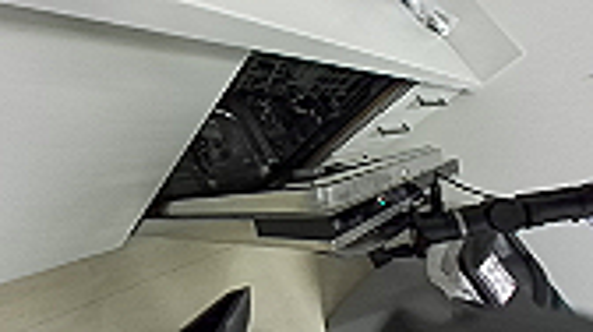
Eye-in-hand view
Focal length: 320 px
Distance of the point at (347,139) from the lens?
In this image, the depth of the point at (347,139) is roughly 1082mm.
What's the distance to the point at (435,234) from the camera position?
The camera is separated from the point at (435,234) by 624mm.
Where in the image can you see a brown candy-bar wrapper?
I don't see the brown candy-bar wrapper anywhere in the frame.
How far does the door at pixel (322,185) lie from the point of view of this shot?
In camera coordinates, the door at pixel (322,185) has a depth of 463mm.
